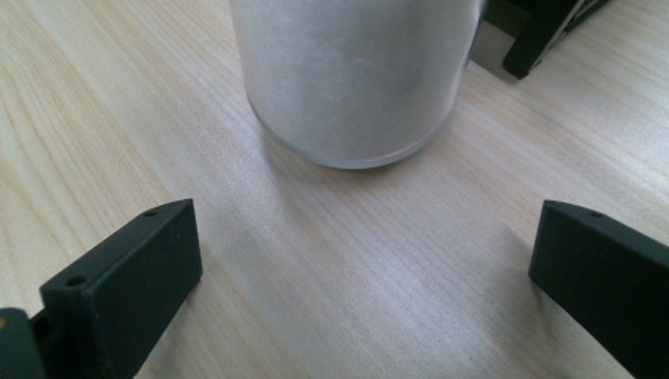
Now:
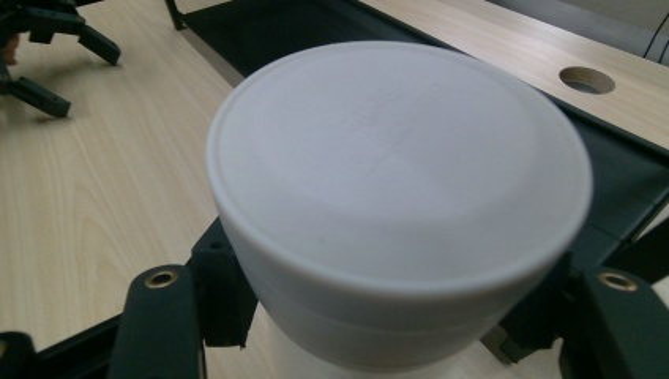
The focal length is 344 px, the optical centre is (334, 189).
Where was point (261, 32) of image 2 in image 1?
out of view
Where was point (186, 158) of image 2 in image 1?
out of view
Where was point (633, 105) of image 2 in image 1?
out of view
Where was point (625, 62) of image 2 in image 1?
out of view
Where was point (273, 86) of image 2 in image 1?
out of view
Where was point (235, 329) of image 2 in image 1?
moved
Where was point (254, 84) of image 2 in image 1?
moved
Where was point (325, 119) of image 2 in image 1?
out of view
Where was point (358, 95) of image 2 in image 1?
out of view
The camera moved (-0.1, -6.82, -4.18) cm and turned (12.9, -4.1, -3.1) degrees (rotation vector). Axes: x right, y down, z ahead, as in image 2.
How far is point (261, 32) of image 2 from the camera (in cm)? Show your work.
Same point in image 1: out of view, so can't triangulate
Estimated depth ≈ 39.1 cm
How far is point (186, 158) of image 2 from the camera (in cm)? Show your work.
Same point in image 1: out of view, so can't triangulate
Estimated depth ≈ 27.3 cm
